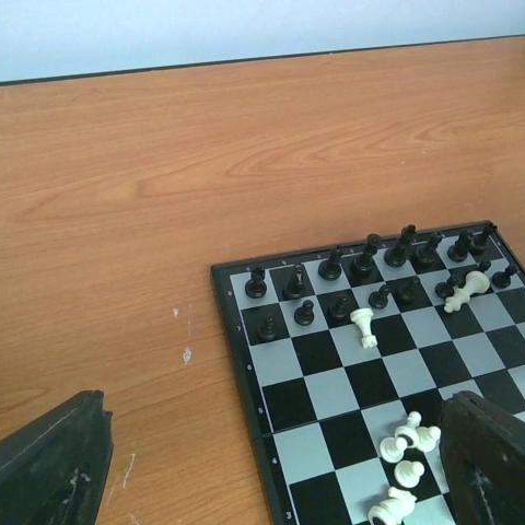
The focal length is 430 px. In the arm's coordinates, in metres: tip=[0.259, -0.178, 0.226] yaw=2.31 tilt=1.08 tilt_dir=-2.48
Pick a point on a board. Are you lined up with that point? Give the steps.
Board: at (322, 396)
Spot straight below the gripper: (232, 523)
Gap right in the image ~ 0.058 m
Gap up in the image ~ 0.077 m
Image right, in the arm's axes = (cos(yaw), sin(yaw)) = (cos(2.31), sin(2.31)) = (-0.674, 0.739)
Image up, in the arm's axes = (-sin(yaw), cos(yaw)) = (-0.739, -0.674)
Move = gap right * image right + gap up * image up = 0.058 * (-0.674, 0.739) + 0.077 * (-0.739, -0.674) = (-0.096, -0.009) m
Goal = tip + move = (0.259, -0.178) + (-0.096, -0.009) = (0.163, -0.187) m
Length of the move = sqrt((-0.096)**2 + (-0.009)**2) = 0.096 m
Lined up (within 0.02 m)? 0.096 >= 0.02, so no
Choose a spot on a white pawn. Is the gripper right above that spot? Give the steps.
White pawn: at (477, 283)
Spot straight below the gripper: (232, 523)
Gap right in the image ~ 0.194 m
Gap up in the image ~ 0.171 m
Image right, in the arm's axes = (cos(yaw), sin(yaw)) = (cos(2.31), sin(2.31)) = (-0.674, 0.739)
Image up, in the arm's axes = (-sin(yaw), cos(yaw)) = (-0.739, -0.674)
Move = gap right * image right + gap up * image up = 0.194 * (-0.674, 0.739) + 0.171 * (-0.739, -0.674) = (-0.257, 0.028) m
Goal = tip + move = (0.259, -0.178) + (-0.257, 0.028) = (0.002, -0.150) m
Length of the move = sqrt((-0.257)**2 + 0.028**2) = 0.259 m
Lined up (within 0.02 m)? 0.259 >= 0.02, so no
